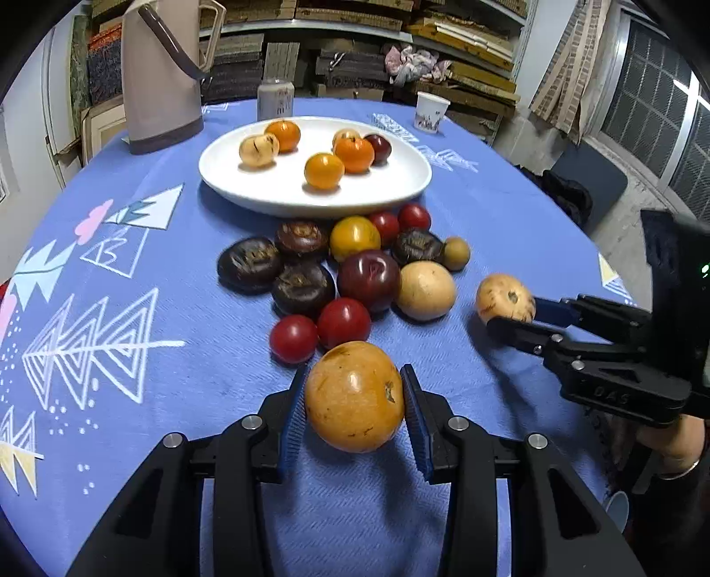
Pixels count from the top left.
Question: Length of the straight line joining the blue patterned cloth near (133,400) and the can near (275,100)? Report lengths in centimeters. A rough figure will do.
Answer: It comes to 46 centimeters.

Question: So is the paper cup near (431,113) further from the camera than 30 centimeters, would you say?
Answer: Yes.

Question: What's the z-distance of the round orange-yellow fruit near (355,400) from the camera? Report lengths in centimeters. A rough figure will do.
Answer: About 9 centimeters from the camera.

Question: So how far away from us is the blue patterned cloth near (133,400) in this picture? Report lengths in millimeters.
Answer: Its depth is about 116 millimeters.

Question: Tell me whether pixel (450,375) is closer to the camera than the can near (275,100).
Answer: Yes.

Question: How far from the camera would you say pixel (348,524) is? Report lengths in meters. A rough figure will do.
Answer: The camera is 0.10 meters from pixel (348,524).

